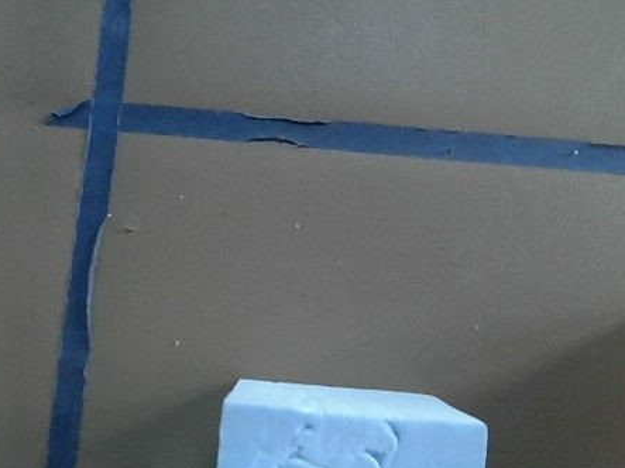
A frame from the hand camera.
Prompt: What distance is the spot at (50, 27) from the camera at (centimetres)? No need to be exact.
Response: Its depth is about 22 centimetres.

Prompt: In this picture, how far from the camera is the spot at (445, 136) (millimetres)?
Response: Close to 218 millimetres.

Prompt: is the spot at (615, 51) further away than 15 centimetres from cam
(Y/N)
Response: Y

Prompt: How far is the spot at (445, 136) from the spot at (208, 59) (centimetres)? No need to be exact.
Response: Estimated: 8 centimetres.

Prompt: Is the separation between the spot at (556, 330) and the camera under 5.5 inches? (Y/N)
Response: N

